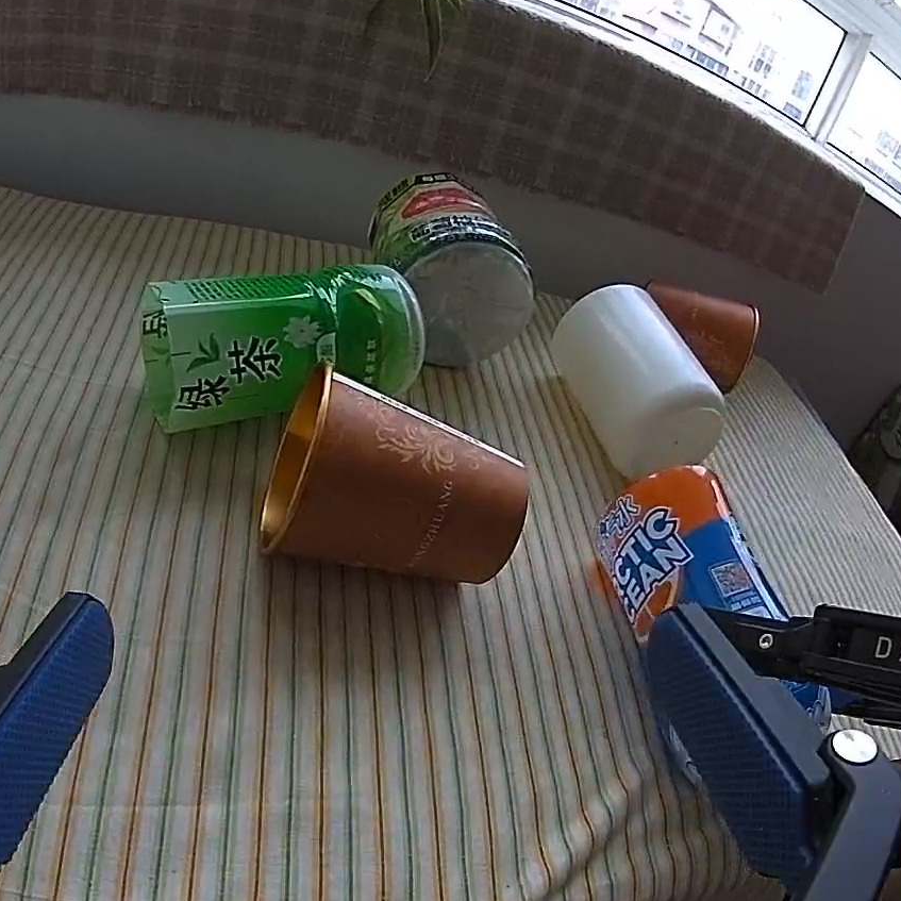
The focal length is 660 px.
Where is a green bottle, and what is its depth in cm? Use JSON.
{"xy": [226, 349], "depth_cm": 24.9}
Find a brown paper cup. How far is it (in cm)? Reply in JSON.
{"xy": [373, 483], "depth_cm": 21.0}
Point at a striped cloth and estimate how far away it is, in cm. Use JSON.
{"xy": [332, 790], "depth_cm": 18.2}
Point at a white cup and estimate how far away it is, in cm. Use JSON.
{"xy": [651, 406], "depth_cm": 30.6}
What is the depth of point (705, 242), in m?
0.522
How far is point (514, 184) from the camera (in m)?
0.475
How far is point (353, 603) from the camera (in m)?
0.240
